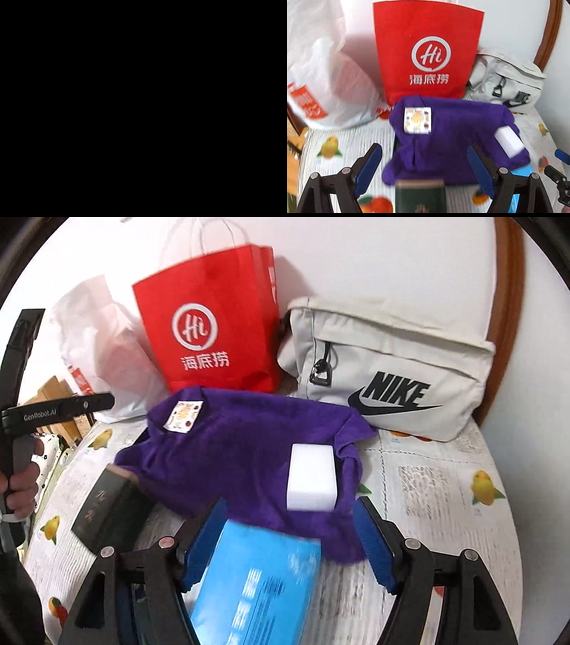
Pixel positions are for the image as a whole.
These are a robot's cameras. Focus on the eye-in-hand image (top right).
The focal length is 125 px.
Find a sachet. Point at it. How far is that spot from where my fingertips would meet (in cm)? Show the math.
Where the fingertips would meet: pixel (424, 144), depth ≈ 13.1 cm
Sachet: pixel (417, 120), depth ≈ 29.7 cm
Ahead = object depth - fingertip depth = 29.7 - 13.1 = 16.6 cm
Right of the fingertips ≈ -1.6 cm
Down from the fingertips ≈ -1.4 cm
Distance = sqrt(ahead^2 + right^2 + down^2) = sqrt(16.6^2 + (-1.6)^2 + (-1.4)^2) = 16.7 cm
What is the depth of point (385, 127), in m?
0.30
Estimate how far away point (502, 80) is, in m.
0.30
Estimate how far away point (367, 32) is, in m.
0.27
